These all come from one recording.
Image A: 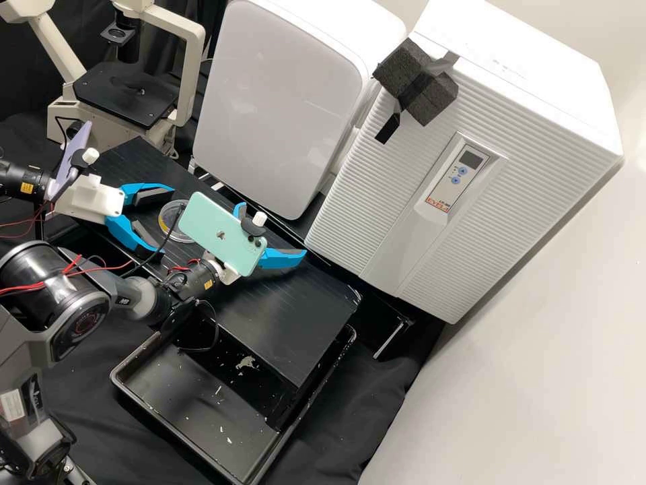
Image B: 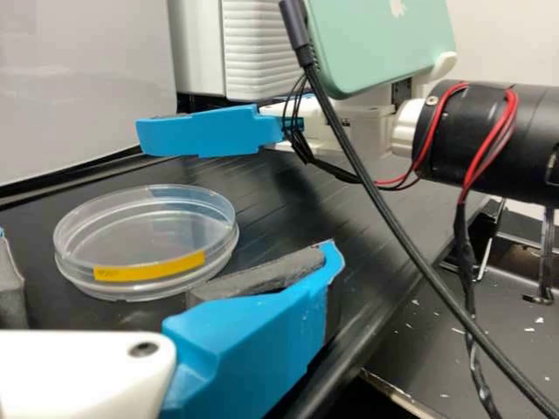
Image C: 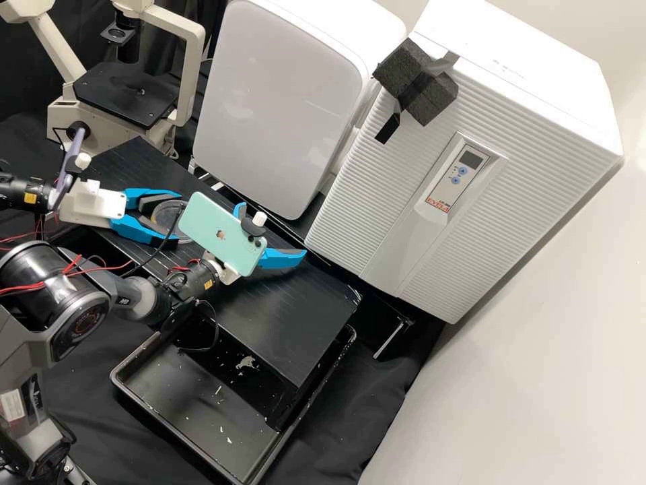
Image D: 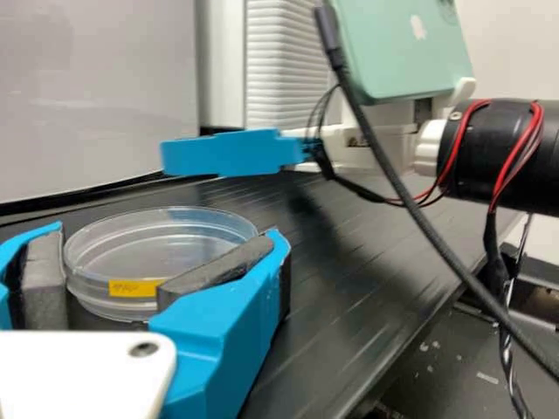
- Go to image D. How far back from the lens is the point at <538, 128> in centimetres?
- 20.6 centimeters
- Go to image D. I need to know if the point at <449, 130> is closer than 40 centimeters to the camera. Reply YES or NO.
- YES
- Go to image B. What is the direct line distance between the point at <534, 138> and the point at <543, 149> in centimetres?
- 0.7 centimeters
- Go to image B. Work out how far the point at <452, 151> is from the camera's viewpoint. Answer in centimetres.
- 22.7 centimeters
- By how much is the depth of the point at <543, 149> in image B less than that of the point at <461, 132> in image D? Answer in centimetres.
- 3.1 centimeters
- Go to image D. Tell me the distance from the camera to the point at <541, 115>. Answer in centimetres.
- 20.8 centimeters
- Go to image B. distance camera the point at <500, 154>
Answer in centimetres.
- 21.2 centimeters
